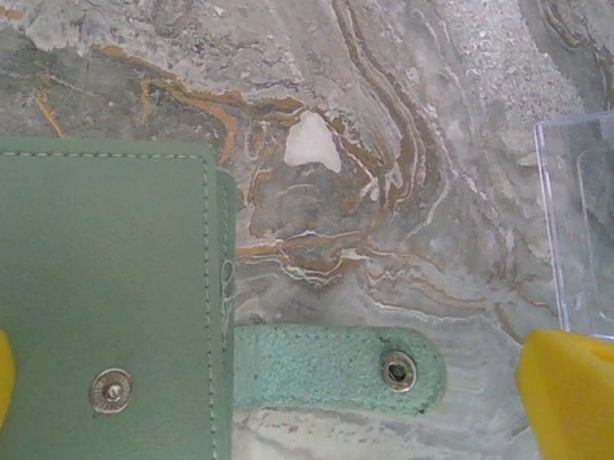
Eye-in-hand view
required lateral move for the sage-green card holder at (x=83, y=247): left
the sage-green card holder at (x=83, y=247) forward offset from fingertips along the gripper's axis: 0.016 m
